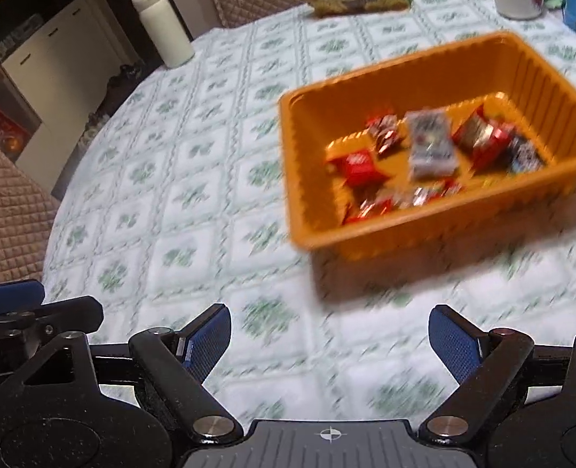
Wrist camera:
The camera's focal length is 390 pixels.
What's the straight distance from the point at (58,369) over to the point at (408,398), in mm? approx. 230 mm
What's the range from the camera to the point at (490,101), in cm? approx. 37.8 cm
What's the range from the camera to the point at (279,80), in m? approx. 0.555 m
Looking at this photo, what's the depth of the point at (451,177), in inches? approx. 13.3 in
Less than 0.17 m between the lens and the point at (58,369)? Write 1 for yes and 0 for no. 1
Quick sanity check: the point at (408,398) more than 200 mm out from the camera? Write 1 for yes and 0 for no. 1
